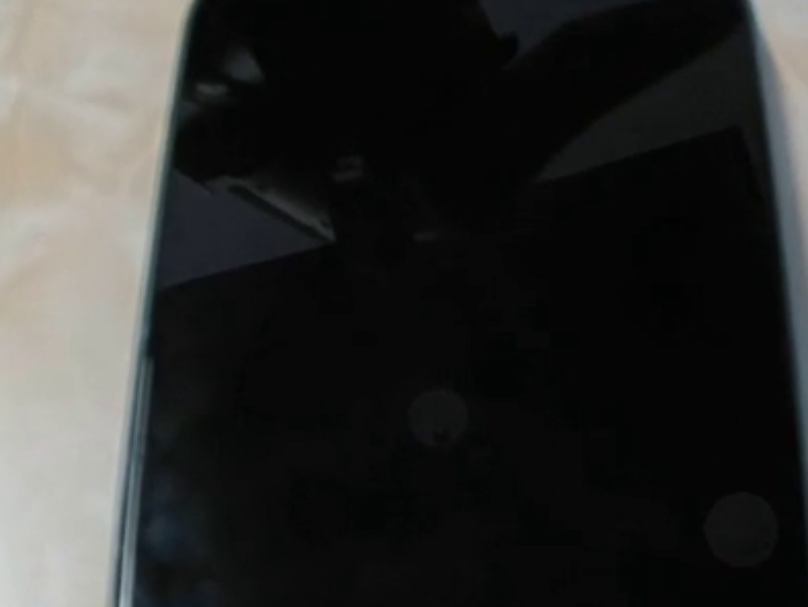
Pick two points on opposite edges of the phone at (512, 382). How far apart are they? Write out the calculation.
Actual span ~ 7.0 cm
Edge pixels: (138, 382), (798, 382)
Span in the image = 798 - 138 = 660 px
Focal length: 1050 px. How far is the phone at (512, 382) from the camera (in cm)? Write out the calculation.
Depth = focal length * actual span / span in the image = 1050 * 7.0 / 660 = 11.1 cm
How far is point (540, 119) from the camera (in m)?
0.118
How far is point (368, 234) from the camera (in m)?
0.114
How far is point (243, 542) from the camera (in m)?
0.104
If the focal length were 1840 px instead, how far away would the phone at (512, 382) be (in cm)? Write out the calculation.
Depth = focal length * actual span / span in the image = 1840 * 7.0 / 660 = 19.5 cm
